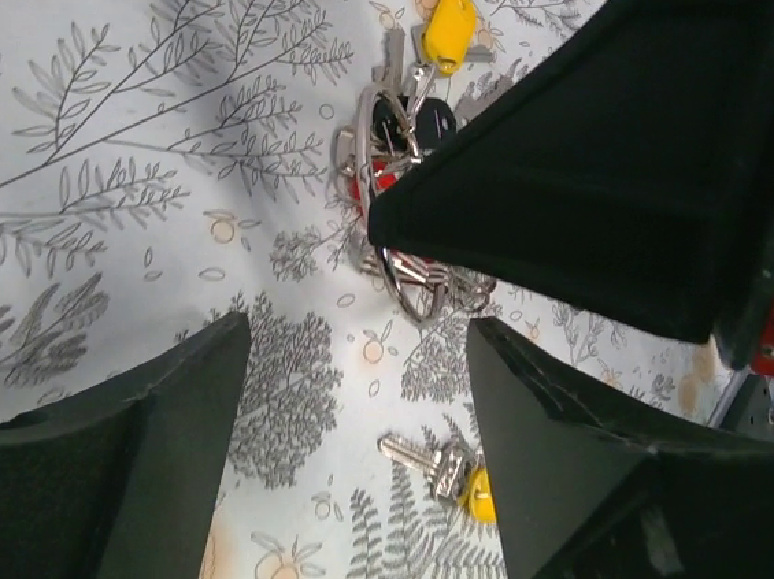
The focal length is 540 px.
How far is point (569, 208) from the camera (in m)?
0.111
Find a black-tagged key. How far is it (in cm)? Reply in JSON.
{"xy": [437, 123], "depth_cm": 22.8}
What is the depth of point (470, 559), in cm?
22.2
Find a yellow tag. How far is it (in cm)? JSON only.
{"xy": [450, 32], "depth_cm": 23.1}
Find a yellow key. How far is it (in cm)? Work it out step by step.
Position in the image: (477, 500)
Edges: (470, 474), (481, 520)
Size in the image = √((481 - 470)² + (520 - 474)²) = 47 px
Real size ≈ 1.9 cm
Distance = focal length × real size / size in the image = 540 × 1.9 / 47 = 21.8 cm
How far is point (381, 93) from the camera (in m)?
0.207
